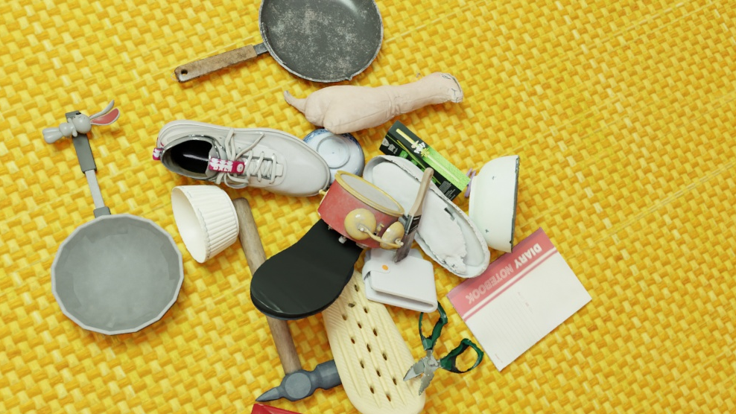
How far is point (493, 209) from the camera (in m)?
1.046
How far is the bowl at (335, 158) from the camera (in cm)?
108.6
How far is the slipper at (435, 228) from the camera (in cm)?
107.6
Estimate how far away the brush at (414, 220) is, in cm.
103.1
